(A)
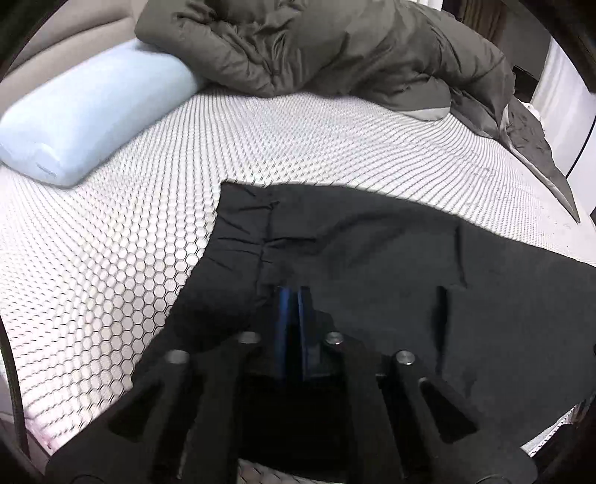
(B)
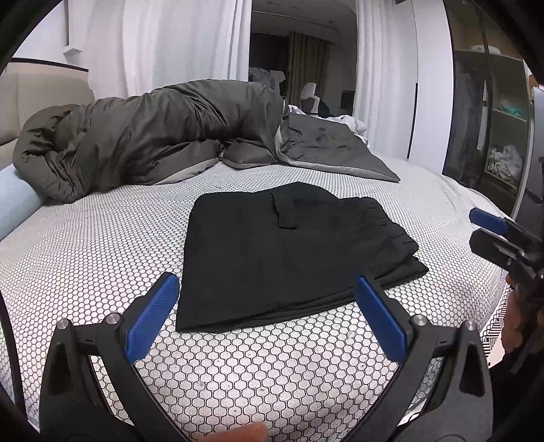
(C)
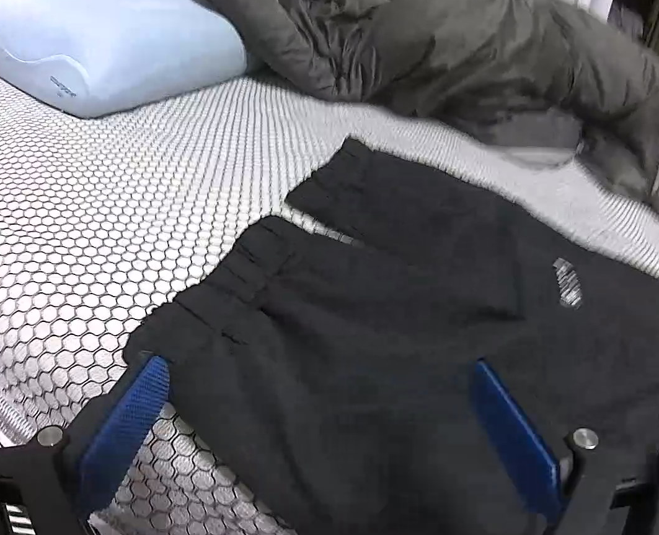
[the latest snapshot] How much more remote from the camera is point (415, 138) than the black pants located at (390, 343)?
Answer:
around 37.1 cm
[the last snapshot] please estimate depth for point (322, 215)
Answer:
around 33.6 cm
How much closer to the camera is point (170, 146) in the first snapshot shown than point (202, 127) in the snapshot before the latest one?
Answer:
54.6 cm
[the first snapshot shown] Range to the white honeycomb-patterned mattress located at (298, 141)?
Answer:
around 28.0 cm
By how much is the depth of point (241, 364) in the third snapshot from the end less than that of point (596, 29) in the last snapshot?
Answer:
58.7 cm
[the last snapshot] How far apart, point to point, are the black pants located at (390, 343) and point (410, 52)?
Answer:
around 57.7 cm
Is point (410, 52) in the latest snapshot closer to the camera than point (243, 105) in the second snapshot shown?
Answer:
yes
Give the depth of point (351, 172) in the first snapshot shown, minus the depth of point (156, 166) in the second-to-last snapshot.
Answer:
-43.4 cm
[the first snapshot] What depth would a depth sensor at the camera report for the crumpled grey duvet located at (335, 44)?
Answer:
around 29.9 cm
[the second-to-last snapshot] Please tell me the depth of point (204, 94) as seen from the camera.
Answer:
around 78.8 cm
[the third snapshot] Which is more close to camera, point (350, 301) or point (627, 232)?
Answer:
point (350, 301)
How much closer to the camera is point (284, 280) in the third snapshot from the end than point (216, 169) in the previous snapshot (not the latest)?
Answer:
66.9 cm
